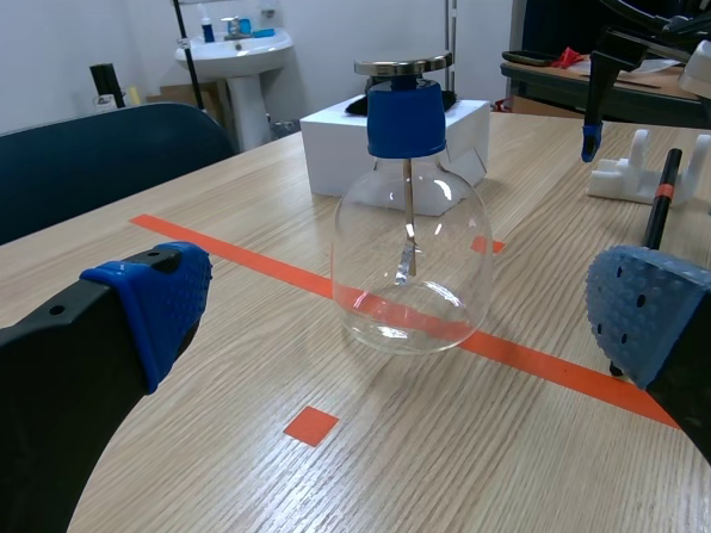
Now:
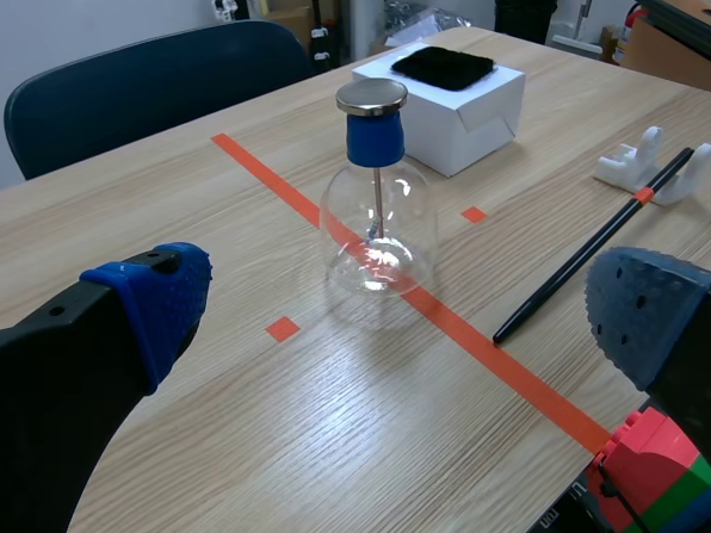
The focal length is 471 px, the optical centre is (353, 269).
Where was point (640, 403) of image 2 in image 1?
out of view
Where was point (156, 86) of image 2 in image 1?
[47, 175]
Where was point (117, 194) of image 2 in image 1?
[1, 298]
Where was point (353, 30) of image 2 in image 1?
[243, 149]
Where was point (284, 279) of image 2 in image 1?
[286, 357]
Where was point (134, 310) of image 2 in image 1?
on the gripper
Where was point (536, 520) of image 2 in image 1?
out of view
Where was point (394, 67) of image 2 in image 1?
[348, 110]
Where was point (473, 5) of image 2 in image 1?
hidden
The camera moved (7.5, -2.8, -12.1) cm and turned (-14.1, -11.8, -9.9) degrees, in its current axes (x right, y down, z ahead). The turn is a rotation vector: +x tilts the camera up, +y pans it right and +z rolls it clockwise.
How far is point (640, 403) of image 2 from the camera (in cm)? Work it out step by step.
Same point in image 1: out of view, so can't triangulate
Depth by eye ≈ 30.3 cm
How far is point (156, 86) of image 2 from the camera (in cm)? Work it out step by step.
Same point in image 1: (47, 175)
Lens distortion: small
Corrected for the turn = (47, 175) rotated by (14.1, 11.8, 9.9) degrees = (179, 18)
Parallax in y = 18 - 86 = -68 px
Pixels from centre = 18 - 269 = -251 px
Depth = (focal length · move down - pixels from centre · move ahead) / parallax = (471 · (-2.8) - (-251) · (-12.1)) / (-68) = (-1318.8 - 3037.1) / (-68) = -4355.9 / (-68) = 64.1 cm
